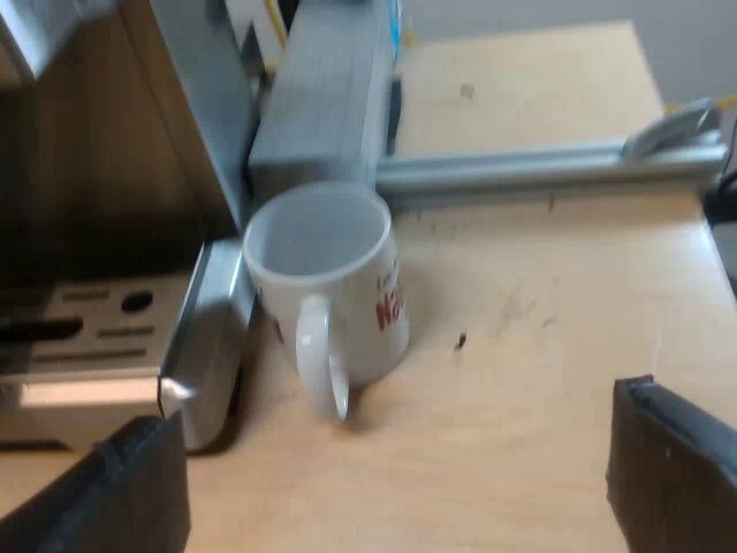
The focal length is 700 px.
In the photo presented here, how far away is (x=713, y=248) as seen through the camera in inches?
17.90

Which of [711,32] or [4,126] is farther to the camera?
[711,32]

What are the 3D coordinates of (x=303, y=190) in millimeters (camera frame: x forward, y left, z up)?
(404, 43, 57)

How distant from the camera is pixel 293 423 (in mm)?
404

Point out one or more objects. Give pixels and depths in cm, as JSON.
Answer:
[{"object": "white ceramic mug", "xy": [346, 310], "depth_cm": 36.5}]

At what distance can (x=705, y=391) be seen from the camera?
14.98 inches

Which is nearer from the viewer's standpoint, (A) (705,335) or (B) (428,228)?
(A) (705,335)

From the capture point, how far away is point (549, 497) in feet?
1.149

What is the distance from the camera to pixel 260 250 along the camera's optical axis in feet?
1.274

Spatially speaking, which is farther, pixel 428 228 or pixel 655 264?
pixel 428 228

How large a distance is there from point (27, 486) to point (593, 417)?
31.6 cm

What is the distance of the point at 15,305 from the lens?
1.396ft

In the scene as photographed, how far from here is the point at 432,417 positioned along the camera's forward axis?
1.288ft

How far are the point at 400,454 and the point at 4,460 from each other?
23.3 cm

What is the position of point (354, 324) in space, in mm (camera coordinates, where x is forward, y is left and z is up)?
(374, 13, -19)

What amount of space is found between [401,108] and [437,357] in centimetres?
29.1

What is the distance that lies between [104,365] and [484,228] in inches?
10.45

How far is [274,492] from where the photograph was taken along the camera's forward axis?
1.227 ft
